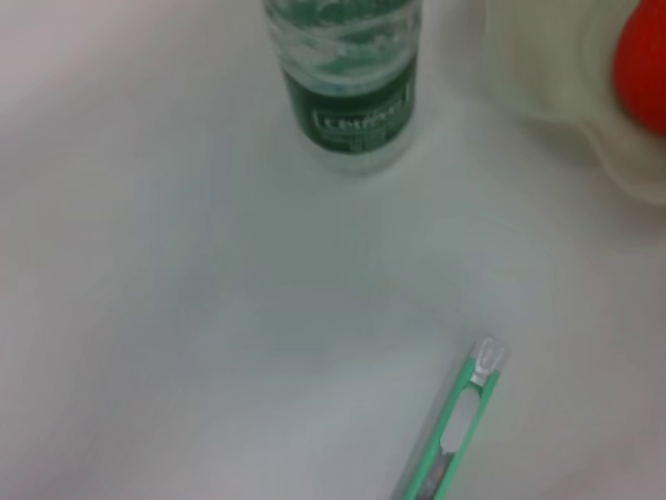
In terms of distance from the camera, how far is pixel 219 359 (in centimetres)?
29.6

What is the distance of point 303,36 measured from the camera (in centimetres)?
21.7

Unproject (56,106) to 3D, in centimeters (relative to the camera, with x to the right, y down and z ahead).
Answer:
(-15.5, -7.9, 34.8)

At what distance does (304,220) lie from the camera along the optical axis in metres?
0.313

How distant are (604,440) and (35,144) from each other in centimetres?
31.6

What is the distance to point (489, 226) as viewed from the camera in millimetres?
304

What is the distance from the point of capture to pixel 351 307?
298mm

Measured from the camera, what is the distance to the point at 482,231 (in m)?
0.304

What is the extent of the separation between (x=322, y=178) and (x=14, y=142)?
6.68 inches

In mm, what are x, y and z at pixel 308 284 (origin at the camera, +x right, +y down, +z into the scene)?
(-15, 16, 303)

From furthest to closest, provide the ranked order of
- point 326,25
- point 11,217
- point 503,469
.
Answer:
point 11,217 > point 503,469 > point 326,25

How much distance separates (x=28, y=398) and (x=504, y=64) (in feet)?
0.935

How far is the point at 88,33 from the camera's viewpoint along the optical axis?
0.361 m

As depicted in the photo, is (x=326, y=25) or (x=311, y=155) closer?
(x=326, y=25)

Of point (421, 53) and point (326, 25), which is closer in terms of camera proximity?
point (326, 25)

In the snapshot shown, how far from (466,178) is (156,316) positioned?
166 millimetres

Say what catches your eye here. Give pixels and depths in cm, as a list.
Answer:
- fruit plate (552, 84): 32.2 cm
- art knife (458, 427): 27.7 cm
- bottle (349, 84): 23.8 cm

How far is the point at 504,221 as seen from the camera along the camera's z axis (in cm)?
30.5
